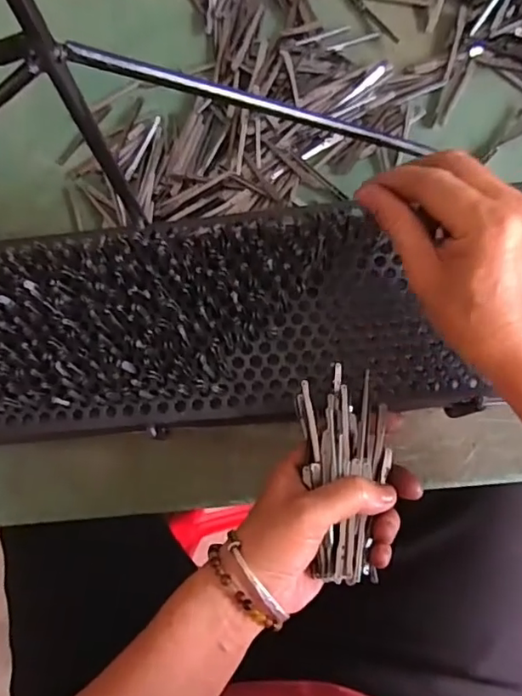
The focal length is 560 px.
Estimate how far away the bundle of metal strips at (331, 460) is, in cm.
33.4
